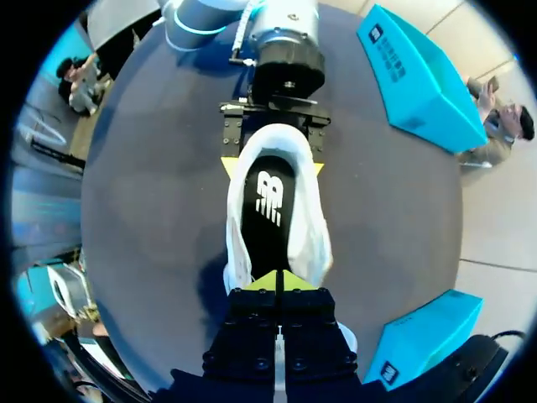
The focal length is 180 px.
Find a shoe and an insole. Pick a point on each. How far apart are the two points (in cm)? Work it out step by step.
Shoe: pixel (277, 230), depth ≈ 20.2 cm
Insole: pixel (269, 185), depth ≈ 19.7 cm
Gap in the image plane ≈ 5.2 cm
Depth gap = 20.2 - 19.7 = 0.5 cm
Total distance = sqrt(gap in the image plane^2 + depth gap^2) = sqrt(5.2^2 + 0.5^2) = 5.2 cm
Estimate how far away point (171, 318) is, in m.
0.21
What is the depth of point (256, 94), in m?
0.17
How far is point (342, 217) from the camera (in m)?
0.25
